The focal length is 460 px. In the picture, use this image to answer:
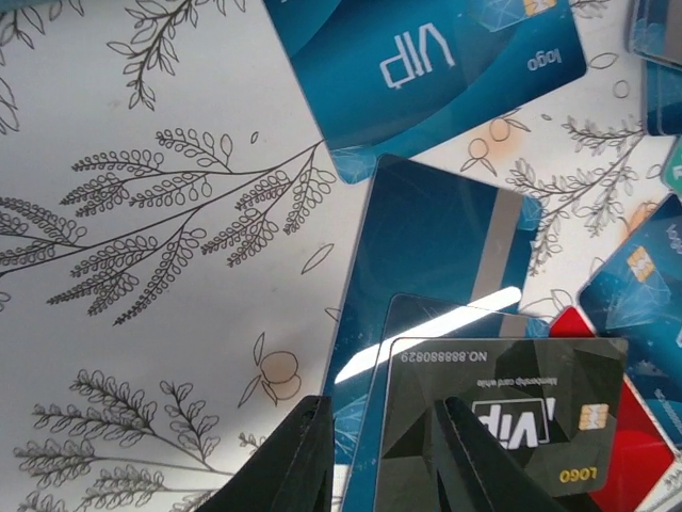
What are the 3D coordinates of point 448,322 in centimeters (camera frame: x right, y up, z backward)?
(3.1, -1.9, -13.2)

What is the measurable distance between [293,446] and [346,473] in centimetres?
6.8

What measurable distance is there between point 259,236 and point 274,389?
0.131 ft

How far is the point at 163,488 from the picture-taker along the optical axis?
0.12 m

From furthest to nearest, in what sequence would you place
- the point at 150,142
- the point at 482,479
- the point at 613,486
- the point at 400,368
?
the point at 613,486 → the point at 400,368 → the point at 150,142 → the point at 482,479

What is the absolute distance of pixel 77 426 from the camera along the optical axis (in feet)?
0.36

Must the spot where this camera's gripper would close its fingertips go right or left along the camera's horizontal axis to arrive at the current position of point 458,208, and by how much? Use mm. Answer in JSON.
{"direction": "right", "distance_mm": 24}

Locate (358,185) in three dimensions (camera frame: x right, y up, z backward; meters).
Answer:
(0.005, 0.018, -0.120)

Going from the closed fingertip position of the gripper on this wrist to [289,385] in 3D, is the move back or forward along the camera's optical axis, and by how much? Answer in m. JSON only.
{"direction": "forward", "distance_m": 0.027}

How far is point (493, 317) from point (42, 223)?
0.12 m

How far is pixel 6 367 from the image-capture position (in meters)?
0.10

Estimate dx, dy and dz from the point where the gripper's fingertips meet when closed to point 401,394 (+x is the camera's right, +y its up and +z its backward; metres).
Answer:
(0.008, -0.005, -0.036)

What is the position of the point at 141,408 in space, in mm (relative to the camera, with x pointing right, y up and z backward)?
(-47, -36, -113)

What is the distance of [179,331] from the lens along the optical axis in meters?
0.11

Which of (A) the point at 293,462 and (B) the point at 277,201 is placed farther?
(B) the point at 277,201

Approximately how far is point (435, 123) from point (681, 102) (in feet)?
0.30

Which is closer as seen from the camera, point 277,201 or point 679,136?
point 277,201

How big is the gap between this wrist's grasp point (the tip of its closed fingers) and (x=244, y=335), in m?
0.04

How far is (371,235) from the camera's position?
0.403 ft

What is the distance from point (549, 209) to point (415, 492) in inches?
3.72

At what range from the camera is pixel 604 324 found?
14.8cm

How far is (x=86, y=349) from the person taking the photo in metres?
0.11

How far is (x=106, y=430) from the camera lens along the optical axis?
11.2cm

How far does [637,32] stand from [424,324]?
0.366ft

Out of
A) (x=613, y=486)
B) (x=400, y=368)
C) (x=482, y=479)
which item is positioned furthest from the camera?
(x=613, y=486)

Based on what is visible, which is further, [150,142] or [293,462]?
[150,142]

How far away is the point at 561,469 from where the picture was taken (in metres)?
0.15
